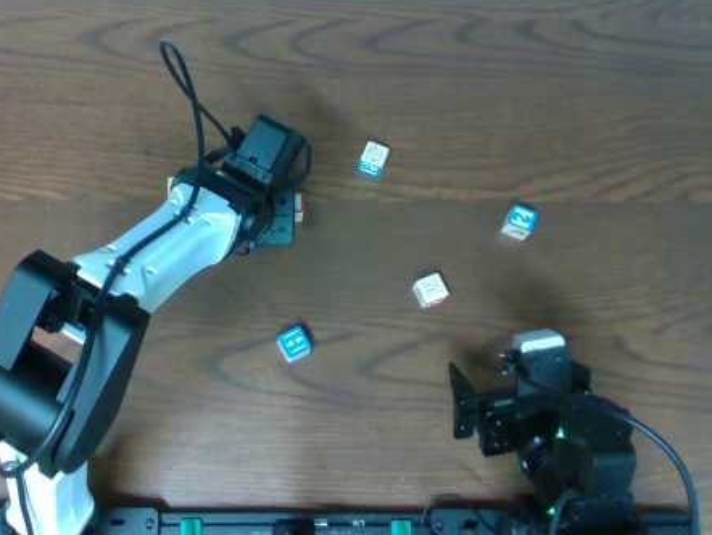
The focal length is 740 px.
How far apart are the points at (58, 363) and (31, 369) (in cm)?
2.0
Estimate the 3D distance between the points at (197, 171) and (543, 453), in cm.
40.9
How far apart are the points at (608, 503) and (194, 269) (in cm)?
39.4
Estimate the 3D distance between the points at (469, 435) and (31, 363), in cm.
47.3
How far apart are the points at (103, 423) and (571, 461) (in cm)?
38.5
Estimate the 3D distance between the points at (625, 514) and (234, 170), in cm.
46.0
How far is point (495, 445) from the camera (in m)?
0.741
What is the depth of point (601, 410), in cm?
62.0
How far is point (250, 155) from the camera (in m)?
0.713
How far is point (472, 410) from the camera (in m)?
0.737
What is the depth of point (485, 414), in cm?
71.6
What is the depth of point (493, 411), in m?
0.713
